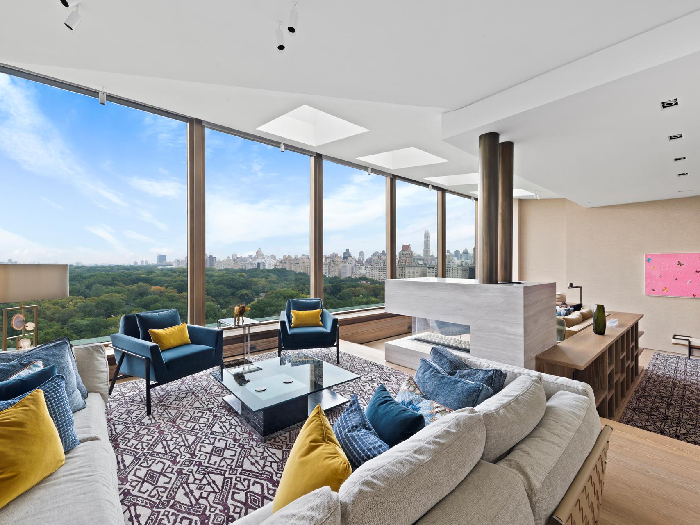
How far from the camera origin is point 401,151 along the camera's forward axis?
5.56 m

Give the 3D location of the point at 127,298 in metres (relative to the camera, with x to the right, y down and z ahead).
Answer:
(-2.49, 0.40, 3.84)

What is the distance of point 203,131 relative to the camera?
4207 mm

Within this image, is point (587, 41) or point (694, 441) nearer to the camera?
point (587, 41)

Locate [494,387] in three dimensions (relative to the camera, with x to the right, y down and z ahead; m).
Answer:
(0.73, 0.63, 1.73)

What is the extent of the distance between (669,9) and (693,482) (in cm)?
256

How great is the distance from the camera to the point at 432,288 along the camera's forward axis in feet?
11.7

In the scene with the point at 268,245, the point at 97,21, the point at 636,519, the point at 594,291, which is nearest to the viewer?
the point at 636,519

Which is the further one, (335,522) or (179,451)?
(179,451)

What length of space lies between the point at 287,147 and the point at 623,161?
13.9 ft

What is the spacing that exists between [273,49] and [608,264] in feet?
24.0

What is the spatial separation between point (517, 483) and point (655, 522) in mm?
1136

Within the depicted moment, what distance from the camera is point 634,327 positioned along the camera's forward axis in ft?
14.9

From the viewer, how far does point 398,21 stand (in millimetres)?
2043

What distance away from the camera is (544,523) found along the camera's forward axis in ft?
3.65

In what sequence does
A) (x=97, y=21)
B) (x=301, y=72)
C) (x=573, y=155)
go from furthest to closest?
(x=573, y=155) → (x=301, y=72) → (x=97, y=21)

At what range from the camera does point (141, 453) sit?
2.20m

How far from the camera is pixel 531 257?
8.28 metres

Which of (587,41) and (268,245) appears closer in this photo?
(587,41)

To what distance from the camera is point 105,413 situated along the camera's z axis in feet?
8.64

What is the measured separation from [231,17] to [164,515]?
2760 millimetres

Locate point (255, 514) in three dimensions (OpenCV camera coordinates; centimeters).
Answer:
(-31, 84, 115)

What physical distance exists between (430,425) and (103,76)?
3.88m
